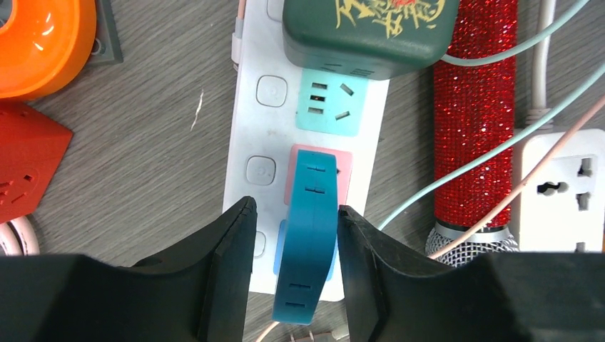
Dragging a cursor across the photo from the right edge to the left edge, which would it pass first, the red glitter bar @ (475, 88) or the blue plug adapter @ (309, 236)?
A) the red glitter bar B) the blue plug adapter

A

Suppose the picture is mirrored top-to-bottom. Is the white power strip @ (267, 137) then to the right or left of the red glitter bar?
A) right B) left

B

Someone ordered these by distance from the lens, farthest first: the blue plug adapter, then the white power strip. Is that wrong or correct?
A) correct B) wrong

B

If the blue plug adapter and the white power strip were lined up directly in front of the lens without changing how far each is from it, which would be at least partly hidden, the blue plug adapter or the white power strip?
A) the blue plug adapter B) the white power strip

B

